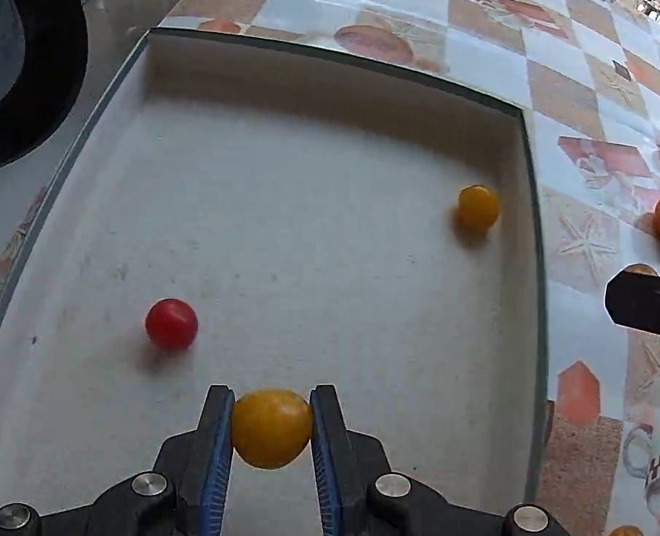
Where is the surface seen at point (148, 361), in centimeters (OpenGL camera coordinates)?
(-7.2, -3.8, -16.7)

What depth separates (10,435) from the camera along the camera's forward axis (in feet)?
0.47

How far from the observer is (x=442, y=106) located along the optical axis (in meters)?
0.23

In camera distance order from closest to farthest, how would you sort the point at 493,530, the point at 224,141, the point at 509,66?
the point at 493,530, the point at 224,141, the point at 509,66

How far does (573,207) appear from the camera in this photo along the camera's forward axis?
0.806 feet

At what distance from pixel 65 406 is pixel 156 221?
9.2 centimetres

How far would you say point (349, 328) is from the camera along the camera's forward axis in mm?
187

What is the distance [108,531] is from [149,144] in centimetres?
19.9

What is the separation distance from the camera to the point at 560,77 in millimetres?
303

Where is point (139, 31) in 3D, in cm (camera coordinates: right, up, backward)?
(-49.6, 65.3, -102.4)

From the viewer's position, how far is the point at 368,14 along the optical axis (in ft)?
0.96

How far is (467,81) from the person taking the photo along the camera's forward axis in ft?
0.91

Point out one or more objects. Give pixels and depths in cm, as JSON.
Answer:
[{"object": "white tray", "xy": [342, 76], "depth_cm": 22.6}, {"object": "yellow tomato", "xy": [272, 429], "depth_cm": 10.0}, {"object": "red tomato", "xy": [172, 325], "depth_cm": 15.8}]

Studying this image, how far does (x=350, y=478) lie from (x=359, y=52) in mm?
264

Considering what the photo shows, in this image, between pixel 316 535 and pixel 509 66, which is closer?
pixel 316 535

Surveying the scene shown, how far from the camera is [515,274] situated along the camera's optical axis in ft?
0.67

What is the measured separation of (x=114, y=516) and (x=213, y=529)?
1.8cm

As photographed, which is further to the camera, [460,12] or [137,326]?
[460,12]
